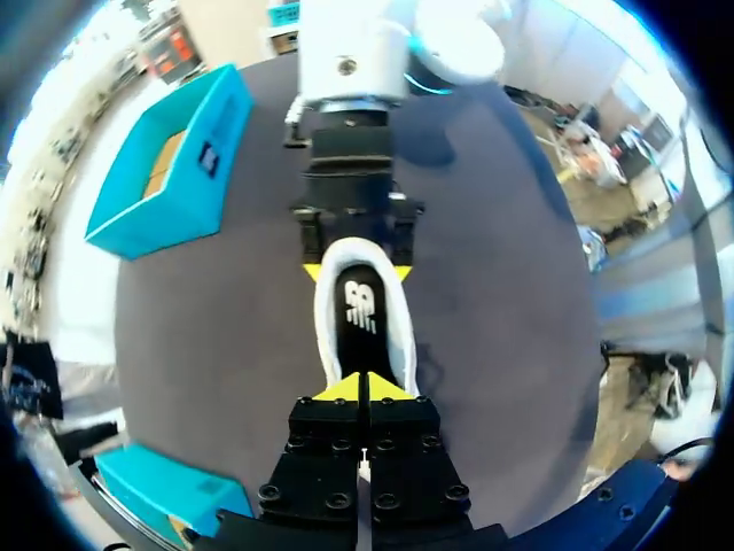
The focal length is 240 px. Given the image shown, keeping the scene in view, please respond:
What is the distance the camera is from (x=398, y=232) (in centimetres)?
23.7

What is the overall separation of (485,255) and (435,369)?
0.570ft

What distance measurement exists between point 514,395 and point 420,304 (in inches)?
7.76

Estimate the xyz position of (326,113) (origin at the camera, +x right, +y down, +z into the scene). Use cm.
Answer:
(-3.3, -14.1, 16.7)

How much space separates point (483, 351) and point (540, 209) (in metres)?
0.27

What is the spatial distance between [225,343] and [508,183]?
0.52 m

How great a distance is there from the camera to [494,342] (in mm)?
290

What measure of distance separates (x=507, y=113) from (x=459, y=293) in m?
0.47

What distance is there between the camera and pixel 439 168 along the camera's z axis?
0.35 meters

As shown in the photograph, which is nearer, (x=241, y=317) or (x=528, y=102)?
(x=241, y=317)

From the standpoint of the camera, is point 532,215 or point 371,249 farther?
point 532,215

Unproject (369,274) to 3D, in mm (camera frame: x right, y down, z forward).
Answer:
(5, -7, 274)

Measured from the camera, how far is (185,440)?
10.26 inches

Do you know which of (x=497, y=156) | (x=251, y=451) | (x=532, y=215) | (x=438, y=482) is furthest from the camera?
(x=497, y=156)

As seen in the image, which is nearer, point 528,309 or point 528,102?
point 528,309

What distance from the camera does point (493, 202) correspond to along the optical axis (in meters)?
0.34

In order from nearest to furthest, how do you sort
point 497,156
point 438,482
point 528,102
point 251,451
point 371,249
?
point 438,482
point 371,249
point 251,451
point 497,156
point 528,102

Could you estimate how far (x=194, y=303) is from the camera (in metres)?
0.32

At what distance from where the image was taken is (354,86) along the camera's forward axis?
5.84 inches

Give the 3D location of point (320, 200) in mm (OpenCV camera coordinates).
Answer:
(-31, -56, 159)

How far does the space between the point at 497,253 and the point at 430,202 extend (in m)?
0.12

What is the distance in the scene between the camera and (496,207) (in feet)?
1.10

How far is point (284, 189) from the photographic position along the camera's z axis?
0.35 m
